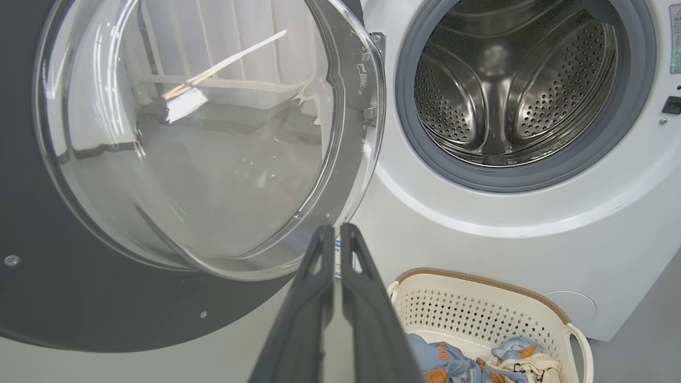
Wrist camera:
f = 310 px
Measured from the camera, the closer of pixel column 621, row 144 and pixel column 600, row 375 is pixel column 621, row 144.
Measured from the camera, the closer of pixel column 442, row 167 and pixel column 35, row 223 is pixel column 35, row 223.
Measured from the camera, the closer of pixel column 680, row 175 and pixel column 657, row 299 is pixel column 680, row 175.
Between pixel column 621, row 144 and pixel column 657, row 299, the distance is 20.2in.
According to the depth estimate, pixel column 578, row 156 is 16.6in from the camera.
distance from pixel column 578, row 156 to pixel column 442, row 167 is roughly 7.4in
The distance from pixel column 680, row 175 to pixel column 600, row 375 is 14.7in.
